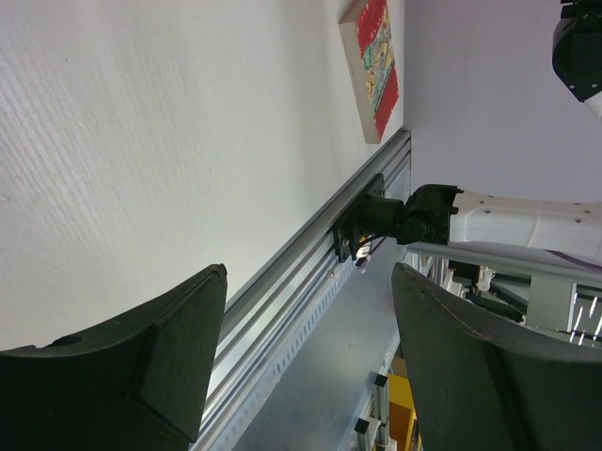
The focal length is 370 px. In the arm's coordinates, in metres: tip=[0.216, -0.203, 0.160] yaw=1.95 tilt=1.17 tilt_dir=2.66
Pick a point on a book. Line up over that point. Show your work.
Book: pixel (364, 25)
Going straight down, the gripper lands at: (95, 231)
Offset right in the image ≈ 0.365 m
Offset up in the image ≈ 0.198 m
Image right, in the arm's axes = (cos(yaw), sin(yaw)) = (cos(1.95), sin(1.95)) = (-0.370, 0.929)
Image up, in the arm's axes = (-sin(yaw), cos(yaw)) = (-0.929, -0.370)
Move = offset right · image right + offset up · image up = 0.365 · (-0.370, 0.929) + 0.198 · (-0.929, -0.370) = (-0.319, 0.266) m
Goal = tip + move = (0.216, -0.203) + (-0.319, 0.266) = (-0.103, 0.063) m
Distance to move = √((-0.319)² + 0.266²) = 0.415 m
Lined up to begin with (within 0.02 m)? 0.415 ≥ 0.02, so no
